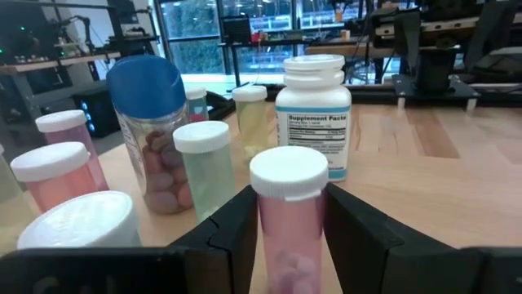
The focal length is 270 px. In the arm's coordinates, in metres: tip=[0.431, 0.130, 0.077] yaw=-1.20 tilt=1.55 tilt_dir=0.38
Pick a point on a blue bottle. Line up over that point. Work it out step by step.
Blue bottle: at (147, 122)
Where the gripper would land: (288, 195)
Error right in the image ≈ -0.070 m
Error up in the image ≈ 0.038 m
Image right, in the arm's axes = (cos(yaw), sin(yaw)) = (cos(-1.20), sin(-1.20)) = (0.362, -0.932)
Image up, in the arm's axes = (-sin(yaw), cos(yaw)) = (0.932, 0.362)
Move = error right · image right + error up · image up = -0.070 · (0.362, -0.932) + 0.038 · (0.932, 0.362) = (0.010, 0.079) m
Target = tip + move = (0.431, 0.130) + (0.010, 0.079) = (0.441, 0.209) m
Distance to move = √(0.010² + 0.079²) = 0.080 m
Lined up already (within 0.02 m)? 0.080 ≥ 0.02, so no
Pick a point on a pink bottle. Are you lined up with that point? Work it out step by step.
Pink bottle: at (287, 220)
Where the gripper would land: (288, 195)
Error right in the image ≈ -0.002 m
Error up in the image ≈ -0.022 m
Image right, in the arm's axes = (cos(yaw), sin(yaw)) = (cos(-1.20), sin(-1.20)) = (0.362, -0.932)
Image up, in the arm's axes = (-sin(yaw), cos(yaw)) = (0.932, 0.362)
Move = error right · image right + error up · image up = -0.002 · (0.362, -0.932) + (-0.022) · (0.932, 0.362) = (-0.021, -0.006) m
Target = tip + move = (0.431, 0.130) + (-0.021, -0.006) = (0.410, 0.124) m
Distance to move = √((-0.021)² + (-0.006)²) = 0.022 m
Lined up (within 0.02 m)? 0.022 ≥ 0.02, so no
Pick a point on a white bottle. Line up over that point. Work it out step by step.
White bottle: at (314, 114)
Where the gripper would land: (288, 195)
Error right in the image ≈ 0.023 m
Error up in the image ≈ 0.069 m
Image right, in the arm's axes = (cos(yaw), sin(yaw)) = (cos(-1.20), sin(-1.20)) = (0.362, -0.932)
Image up, in the arm's axes = (-sin(yaw), cos(yaw)) = (0.932, 0.362)
Move = error right · image right + error up · image up = 0.023 · (0.362, -0.932) + 0.069 · (0.932, 0.362) = (0.073, 0.004) m
Target = tip + move = (0.431, 0.130) + (0.073, 0.004) = (0.504, 0.134) m
Distance to move = √(0.073² + 0.004²) = 0.073 m
Lined up already (within 0.02 m)? 0.073 ≥ 0.02, so no
